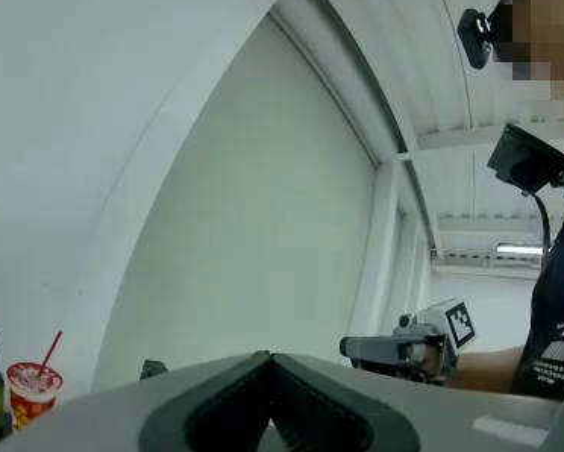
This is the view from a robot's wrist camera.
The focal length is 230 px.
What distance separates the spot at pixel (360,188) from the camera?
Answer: 5.4 feet
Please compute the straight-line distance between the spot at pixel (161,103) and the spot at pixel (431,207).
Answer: 9.4 feet
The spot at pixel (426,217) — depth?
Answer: 9.4 feet
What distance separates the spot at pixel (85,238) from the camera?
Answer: 1.2 feet
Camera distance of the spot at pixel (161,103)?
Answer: 1.6 feet
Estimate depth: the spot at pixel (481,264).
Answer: 11.0 feet
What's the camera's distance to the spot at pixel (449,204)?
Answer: 8.5 feet
